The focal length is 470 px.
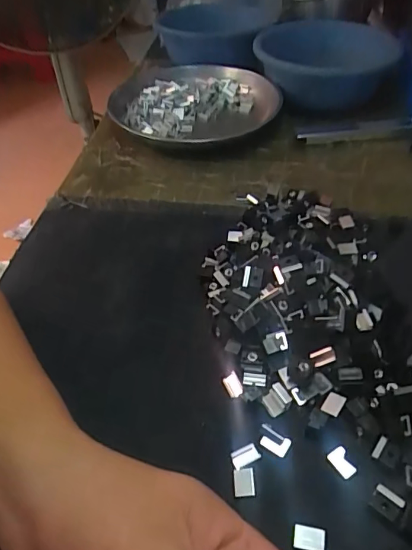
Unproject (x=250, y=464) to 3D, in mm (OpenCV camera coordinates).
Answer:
(27, 116, 292)

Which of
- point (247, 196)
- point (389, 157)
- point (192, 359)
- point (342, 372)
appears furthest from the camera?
point (389, 157)

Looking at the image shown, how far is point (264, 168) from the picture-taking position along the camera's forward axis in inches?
21.45

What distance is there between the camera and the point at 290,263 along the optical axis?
36.5 cm

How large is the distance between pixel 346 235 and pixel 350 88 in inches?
12.00

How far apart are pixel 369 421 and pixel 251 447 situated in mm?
77

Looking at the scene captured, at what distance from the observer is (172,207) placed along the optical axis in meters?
0.501

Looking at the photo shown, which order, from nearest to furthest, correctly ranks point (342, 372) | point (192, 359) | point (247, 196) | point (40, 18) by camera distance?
point (342, 372) → point (192, 359) → point (247, 196) → point (40, 18)

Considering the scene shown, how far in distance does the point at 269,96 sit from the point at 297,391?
47.6 cm

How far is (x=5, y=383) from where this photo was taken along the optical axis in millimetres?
254

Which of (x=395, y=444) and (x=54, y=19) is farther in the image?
(x=54, y=19)

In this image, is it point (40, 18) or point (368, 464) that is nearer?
point (368, 464)

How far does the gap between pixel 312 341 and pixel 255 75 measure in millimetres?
483

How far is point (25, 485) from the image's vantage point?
20.8 cm

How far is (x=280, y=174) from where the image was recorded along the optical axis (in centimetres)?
54.6

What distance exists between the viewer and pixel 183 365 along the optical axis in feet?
1.148

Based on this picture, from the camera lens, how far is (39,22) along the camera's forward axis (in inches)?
39.47

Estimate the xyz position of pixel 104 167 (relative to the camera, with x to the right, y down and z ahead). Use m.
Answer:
(-0.123, -0.131, 0.570)

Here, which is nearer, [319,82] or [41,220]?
[41,220]

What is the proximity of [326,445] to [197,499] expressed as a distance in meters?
0.120

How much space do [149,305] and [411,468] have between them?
22.1cm

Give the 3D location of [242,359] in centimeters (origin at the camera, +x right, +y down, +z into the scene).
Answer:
(2.7, 6.1, 34.1)

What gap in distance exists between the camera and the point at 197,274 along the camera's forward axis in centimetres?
40.5
